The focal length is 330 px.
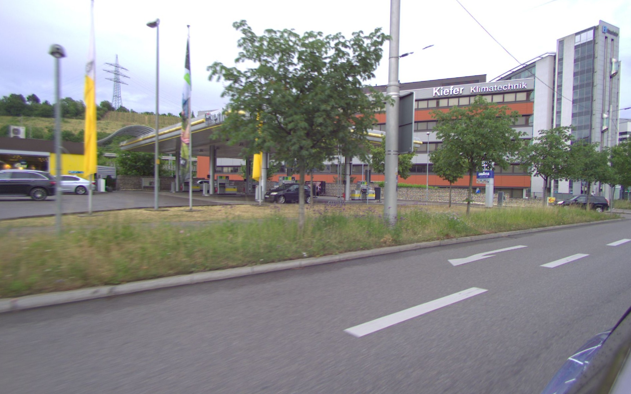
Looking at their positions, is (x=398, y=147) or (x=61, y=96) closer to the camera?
(x=61, y=96)

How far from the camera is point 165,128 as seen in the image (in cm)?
2765

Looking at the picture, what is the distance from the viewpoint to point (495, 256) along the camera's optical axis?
8554 mm

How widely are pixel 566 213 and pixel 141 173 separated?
45311 mm

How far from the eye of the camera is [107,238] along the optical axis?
621 centimetres

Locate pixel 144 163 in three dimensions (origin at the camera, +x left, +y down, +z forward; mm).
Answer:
(23076, -4393, 44519)

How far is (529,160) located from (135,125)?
3317 centimetres

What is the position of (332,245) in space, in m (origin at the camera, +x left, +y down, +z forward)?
(-0.43, 1.16, 8.33)

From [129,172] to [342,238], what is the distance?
3928cm

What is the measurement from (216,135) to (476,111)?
11.6 metres

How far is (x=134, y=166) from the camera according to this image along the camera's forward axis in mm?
41820

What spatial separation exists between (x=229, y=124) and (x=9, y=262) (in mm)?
5882

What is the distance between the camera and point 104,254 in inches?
225

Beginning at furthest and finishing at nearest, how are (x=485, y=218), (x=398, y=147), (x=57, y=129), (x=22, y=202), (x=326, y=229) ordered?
(x=22, y=202), (x=485, y=218), (x=398, y=147), (x=326, y=229), (x=57, y=129)

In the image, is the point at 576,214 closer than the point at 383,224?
No

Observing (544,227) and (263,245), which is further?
(544,227)

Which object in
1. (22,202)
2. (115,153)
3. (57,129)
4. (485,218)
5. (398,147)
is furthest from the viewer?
(115,153)

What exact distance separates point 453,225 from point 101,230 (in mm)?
11219

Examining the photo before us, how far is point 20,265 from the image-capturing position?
510 cm

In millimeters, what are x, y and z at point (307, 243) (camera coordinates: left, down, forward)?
(191, 1119, 8345)

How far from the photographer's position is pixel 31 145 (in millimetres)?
26317

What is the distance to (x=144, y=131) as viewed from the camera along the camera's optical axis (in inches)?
1368

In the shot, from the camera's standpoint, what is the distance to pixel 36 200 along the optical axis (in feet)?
58.9
